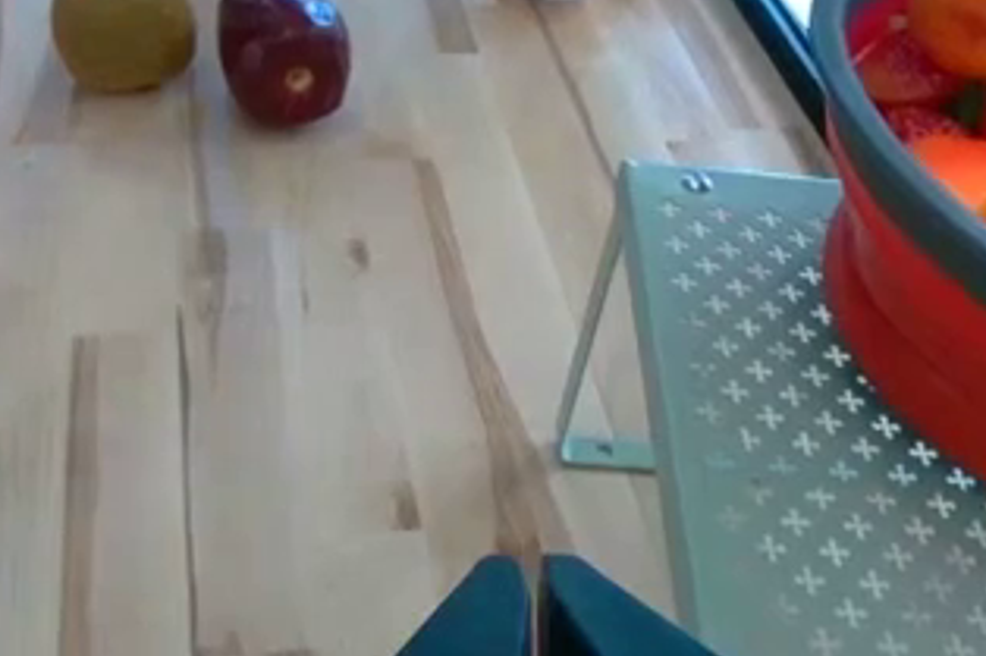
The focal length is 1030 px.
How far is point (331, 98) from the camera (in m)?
0.512
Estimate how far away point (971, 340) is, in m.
0.210
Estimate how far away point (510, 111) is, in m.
0.557
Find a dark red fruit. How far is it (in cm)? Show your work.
Location: (905, 80)
Endpoints: (867, 48), (932, 102)
Size in pixels = sqrt((932 - 867)**2 + (102 - 48)**2) = 85 px
Physical size ~ 2.2 cm
Depth = focal length * physical size / size in pixels = 1030 * 2.2 / 85 = 26.7 cm
